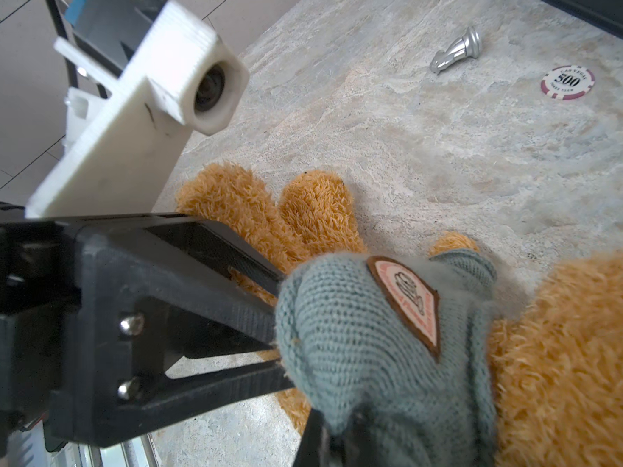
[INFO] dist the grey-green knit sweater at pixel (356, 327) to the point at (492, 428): 0.06 m
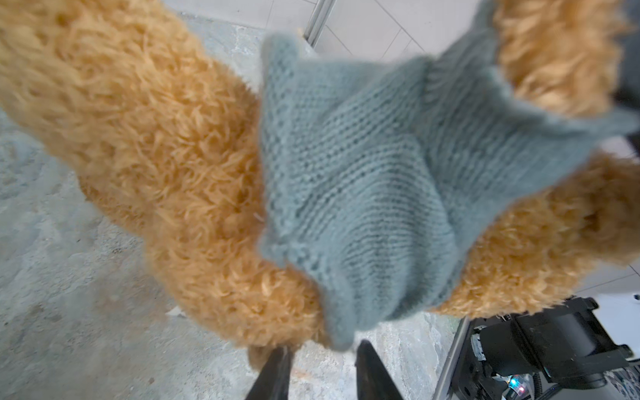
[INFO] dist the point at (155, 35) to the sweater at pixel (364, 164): 0.06 m
